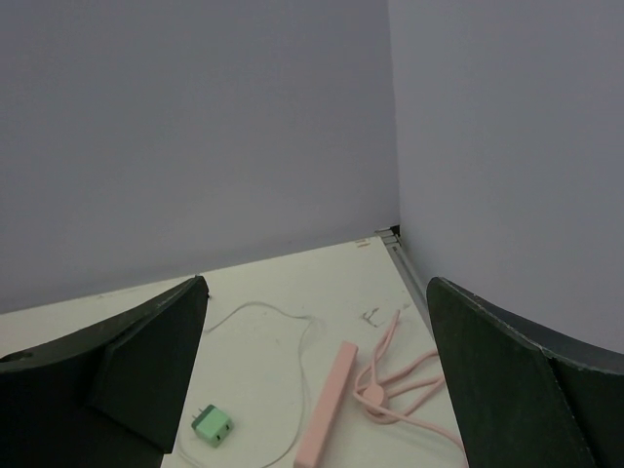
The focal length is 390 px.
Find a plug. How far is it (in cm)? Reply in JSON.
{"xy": [213, 426], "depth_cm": 54.1}
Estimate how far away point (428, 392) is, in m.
0.557
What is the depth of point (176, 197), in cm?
84.2
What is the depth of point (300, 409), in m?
0.572
